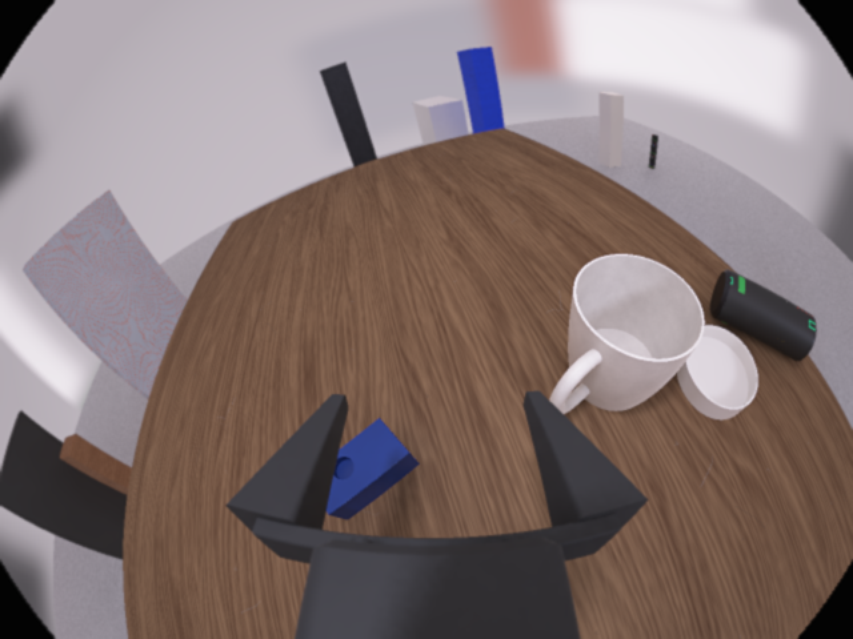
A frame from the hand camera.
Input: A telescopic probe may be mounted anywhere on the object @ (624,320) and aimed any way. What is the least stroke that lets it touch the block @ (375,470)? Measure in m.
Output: 0.10 m
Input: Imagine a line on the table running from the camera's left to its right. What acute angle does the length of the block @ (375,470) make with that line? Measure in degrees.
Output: 40°
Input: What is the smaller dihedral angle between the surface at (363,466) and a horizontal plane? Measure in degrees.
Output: 0°
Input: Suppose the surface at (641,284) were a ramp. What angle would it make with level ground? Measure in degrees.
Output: 87°
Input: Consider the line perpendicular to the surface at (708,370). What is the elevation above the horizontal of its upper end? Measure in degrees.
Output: 90°
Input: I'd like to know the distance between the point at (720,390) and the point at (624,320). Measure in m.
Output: 0.12 m
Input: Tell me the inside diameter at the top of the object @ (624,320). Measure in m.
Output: 0.09 m
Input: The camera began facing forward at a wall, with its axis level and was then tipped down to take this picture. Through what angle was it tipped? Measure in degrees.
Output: 46°
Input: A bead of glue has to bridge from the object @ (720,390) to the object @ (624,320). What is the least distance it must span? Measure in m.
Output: 0.02 m
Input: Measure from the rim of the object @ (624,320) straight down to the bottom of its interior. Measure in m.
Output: 0.08 m
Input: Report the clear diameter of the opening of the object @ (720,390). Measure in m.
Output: 0.08 m
